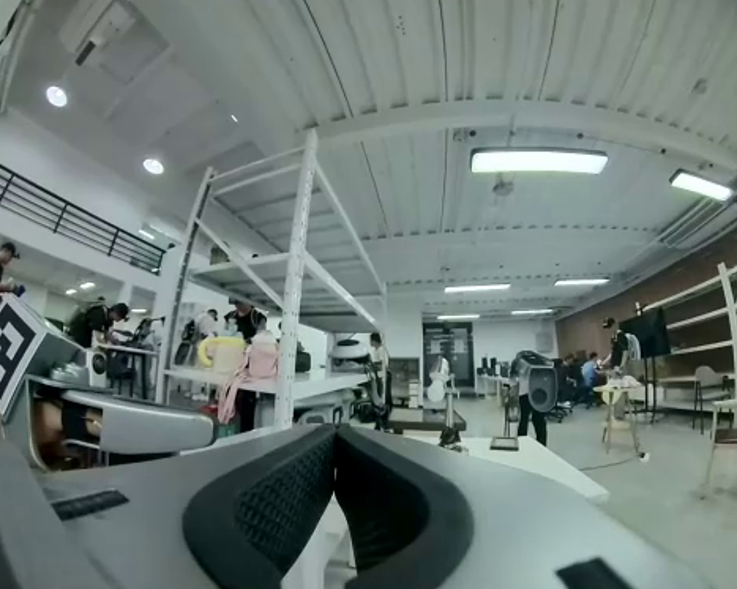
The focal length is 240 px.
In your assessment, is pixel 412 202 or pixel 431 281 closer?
pixel 412 202

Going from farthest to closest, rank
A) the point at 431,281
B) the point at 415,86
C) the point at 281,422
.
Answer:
the point at 431,281
the point at 415,86
the point at 281,422

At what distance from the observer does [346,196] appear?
2551 mm

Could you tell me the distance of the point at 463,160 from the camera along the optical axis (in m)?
2.010

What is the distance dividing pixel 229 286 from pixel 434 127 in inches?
66.41

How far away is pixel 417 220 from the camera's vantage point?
2.999 metres

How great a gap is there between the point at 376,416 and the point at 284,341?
1.485 meters

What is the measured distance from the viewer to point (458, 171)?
7.054 feet

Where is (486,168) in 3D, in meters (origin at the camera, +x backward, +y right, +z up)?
(-1.638, 0.916, 0.957)

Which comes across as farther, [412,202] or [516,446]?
[412,202]

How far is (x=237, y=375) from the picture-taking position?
63.5 cm

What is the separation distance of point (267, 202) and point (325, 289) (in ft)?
1.726

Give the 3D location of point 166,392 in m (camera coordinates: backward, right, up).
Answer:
(-0.680, -0.765, -0.376)

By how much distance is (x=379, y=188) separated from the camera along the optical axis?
7.991 ft

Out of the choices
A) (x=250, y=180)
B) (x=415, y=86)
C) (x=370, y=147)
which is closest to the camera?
(x=250, y=180)

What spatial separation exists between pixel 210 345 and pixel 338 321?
1.115 meters

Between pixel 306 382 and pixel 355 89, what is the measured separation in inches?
73.20

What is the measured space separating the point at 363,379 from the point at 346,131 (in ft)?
5.686

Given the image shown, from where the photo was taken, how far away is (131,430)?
0.288ft

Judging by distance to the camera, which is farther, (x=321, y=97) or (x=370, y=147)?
(x=370, y=147)

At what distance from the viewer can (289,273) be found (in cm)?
68.6

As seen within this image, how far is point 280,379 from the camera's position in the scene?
1.962ft

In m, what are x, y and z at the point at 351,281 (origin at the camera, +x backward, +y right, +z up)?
(-2.189, -0.159, 0.118)
